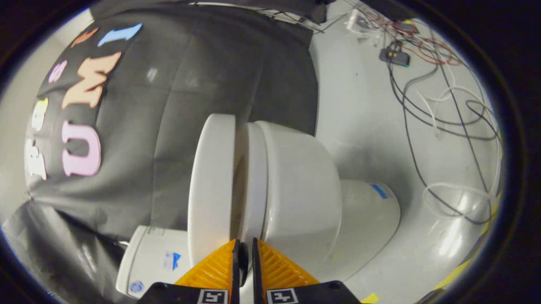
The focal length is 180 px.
Query: In this image, is the tank located at (152, 266) over 5in away from the camera?
Result: yes
Query: Guess how far the pale floor located at (375, 124) is from the lens. I need it in inches.
Result: Maybe 18.5in.
Query: which is deeper pixel (359, 90) or pixel (322, 286)
Result: Probably pixel (359, 90).
Query: How far does pixel (114, 229) lie from the point of view of this shot, in inches?
Result: Maybe 21.5in.
Query: Which is at a greater distance from the camera, pixel (115, 116) or pixel (376, 266)?
Result: Pixel (115, 116), by depth.
Query: 10in: is pixel (139, 93) farther than that from the camera?
Result: yes
Query: The tank located at (152, 266) is how far from the pale floor located at (375, 124), in inches?
Result: That's roughly 31.4in.
Query: What depth would a depth sensor at the camera report for pixel (188, 62), in inches?
Result: I'd say 23.4in.
